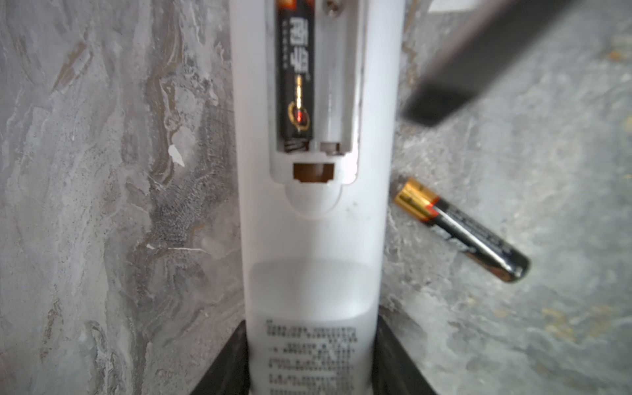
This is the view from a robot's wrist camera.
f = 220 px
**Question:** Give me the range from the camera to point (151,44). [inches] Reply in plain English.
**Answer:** The range from the camera to point (151,44) is 4.4 inches.

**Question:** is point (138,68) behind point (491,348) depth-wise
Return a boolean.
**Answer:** true

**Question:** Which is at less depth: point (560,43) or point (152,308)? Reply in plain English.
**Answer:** Of the two, point (560,43) and point (152,308), the one nearest the camera is point (560,43).

